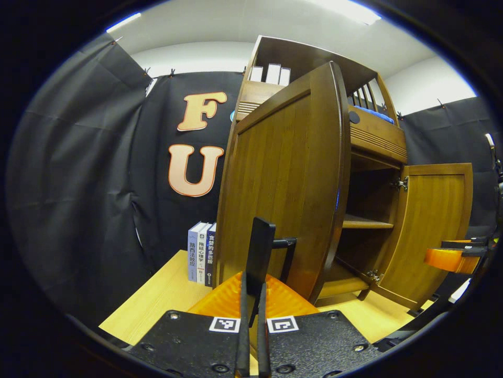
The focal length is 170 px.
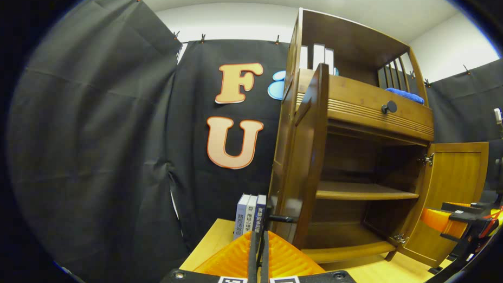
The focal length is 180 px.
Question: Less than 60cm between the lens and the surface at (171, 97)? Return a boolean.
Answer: True

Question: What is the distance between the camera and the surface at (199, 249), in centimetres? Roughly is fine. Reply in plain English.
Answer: It's about 16cm away.

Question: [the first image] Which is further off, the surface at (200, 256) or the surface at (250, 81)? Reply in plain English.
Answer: The surface at (200, 256) lies farther out.

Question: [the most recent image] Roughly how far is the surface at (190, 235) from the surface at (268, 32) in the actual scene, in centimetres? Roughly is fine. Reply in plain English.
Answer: 58cm or so.

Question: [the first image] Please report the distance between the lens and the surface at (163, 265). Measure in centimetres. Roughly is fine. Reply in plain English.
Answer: About 28cm from the camera.

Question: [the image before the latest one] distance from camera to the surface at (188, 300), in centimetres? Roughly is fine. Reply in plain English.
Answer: The surface at (188, 300) sits about 12cm away.

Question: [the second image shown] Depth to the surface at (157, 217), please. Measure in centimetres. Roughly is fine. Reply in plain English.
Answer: The depth is 25cm.

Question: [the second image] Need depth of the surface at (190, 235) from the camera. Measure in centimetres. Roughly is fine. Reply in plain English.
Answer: The surface at (190, 235) sits about 30cm away.

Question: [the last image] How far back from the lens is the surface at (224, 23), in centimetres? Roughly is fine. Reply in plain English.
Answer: Close to 38cm.

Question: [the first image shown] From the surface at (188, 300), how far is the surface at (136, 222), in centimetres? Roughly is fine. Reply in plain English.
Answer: About 21cm apart.

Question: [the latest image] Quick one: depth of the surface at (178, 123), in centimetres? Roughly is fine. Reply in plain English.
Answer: It's 32cm away.

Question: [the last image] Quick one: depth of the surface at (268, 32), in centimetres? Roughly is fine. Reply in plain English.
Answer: About 37cm.

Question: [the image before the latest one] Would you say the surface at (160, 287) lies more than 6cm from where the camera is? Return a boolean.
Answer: True

